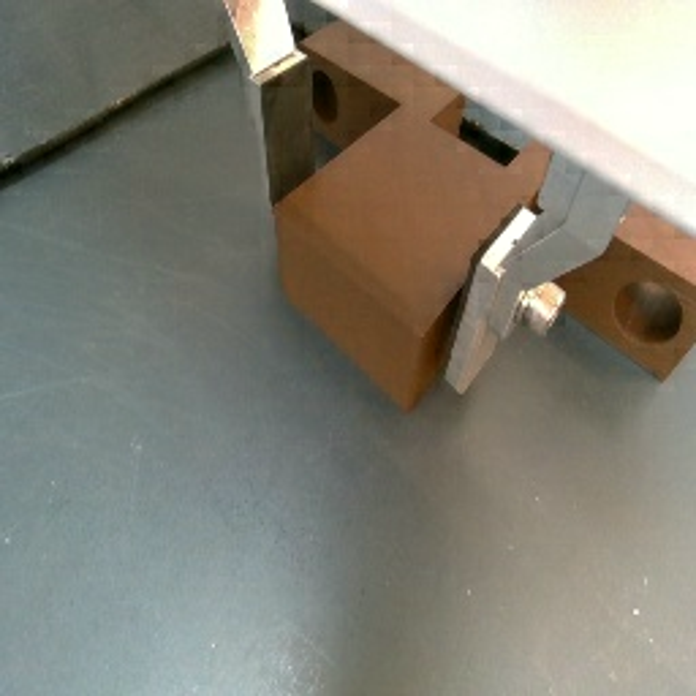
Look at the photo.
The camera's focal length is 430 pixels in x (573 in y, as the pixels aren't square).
### How far from the camera would you say the spot at pixel x=648, y=294 is?
[A] 9.0 centimeters
[B] 15.7 centimeters
B

### Could you figure out which of the spot at pixel x=308, y=123 and the spot at pixel x=259, y=531 is farther away?
[A] the spot at pixel x=259, y=531
[B] the spot at pixel x=308, y=123
B

### Please report the distance between the lens and the spot at pixel x=648, y=575.
[A] 11.6 centimeters
[B] 7.6 centimeters
A

### What's the range from the camera to the spot at pixel x=50, y=172?
[A] 19.4 centimeters
[B] 30.9 centimeters
A

